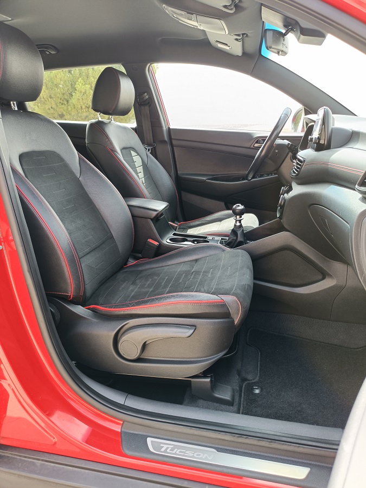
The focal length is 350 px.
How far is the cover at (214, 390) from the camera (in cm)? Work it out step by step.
Edge pixels: (190, 383), (233, 393)
True span ≈ 11.8 cm
Span in pixels = √((233 − 190)² + (393 − 383)²) = 44 px
Distance = focal length × true span ÷ span in pixels = 350 × 11.8 ÷ 44 = 93.9 cm
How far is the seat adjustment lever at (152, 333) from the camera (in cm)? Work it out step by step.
Edge pixels: (122, 356), (194, 326)
True span ≈ 18.7 cm
Span in pixels = √((194 − 122)² + (356 − 326)²) = 78 px
Distance = focal length × true span ÷ span in pixels = 350 × 18.7 ÷ 78 = 83.9 cm
